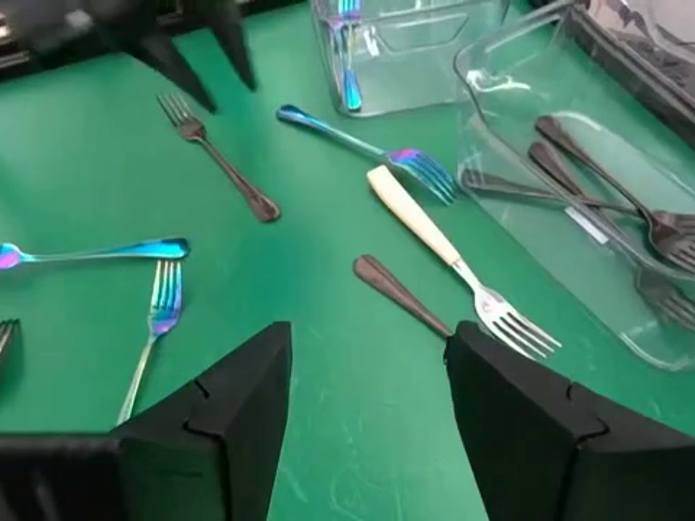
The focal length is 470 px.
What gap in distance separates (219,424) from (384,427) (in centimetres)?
25.6

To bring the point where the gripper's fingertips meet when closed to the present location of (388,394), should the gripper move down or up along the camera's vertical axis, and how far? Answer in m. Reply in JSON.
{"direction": "down", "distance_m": 0.069}

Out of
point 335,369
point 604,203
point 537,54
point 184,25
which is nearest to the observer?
point 335,369

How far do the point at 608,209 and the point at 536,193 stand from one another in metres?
0.055

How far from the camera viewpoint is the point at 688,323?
1.048ft

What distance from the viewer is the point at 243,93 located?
50.1cm

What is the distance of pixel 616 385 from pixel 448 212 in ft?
0.569

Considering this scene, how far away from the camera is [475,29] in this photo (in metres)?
0.528

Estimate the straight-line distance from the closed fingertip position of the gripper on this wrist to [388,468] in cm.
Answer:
20.5

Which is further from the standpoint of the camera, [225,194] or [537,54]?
[537,54]

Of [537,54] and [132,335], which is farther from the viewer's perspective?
[537,54]

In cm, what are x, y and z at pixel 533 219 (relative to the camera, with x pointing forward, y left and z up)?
(38.2, -14.8, 3.3)

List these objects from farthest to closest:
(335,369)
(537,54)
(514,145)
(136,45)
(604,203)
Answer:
1. (537,54)
2. (514,145)
3. (604,203)
4. (335,369)
5. (136,45)

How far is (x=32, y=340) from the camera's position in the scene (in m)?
0.347

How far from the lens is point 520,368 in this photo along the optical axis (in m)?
0.081

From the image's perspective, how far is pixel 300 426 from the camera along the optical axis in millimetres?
301

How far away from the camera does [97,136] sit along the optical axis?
1.564 feet

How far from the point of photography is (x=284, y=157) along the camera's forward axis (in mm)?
442

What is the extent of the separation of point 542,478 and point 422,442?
239 mm

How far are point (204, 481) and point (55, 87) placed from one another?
0.626m

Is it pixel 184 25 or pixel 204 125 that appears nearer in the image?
pixel 204 125

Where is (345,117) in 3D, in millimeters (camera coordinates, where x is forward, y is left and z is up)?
(466, 3, 141)

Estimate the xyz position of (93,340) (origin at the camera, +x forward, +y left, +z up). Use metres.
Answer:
(0.345, 0.193, -0.061)

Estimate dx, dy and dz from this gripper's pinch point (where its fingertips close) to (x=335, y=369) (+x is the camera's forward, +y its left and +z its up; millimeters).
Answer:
(213, 14, -56)

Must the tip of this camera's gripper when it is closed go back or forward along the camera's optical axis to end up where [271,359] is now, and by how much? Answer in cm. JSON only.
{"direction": "back", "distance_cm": 2.7}

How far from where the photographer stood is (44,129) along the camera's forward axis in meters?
0.489

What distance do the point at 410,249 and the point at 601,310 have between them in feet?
0.461
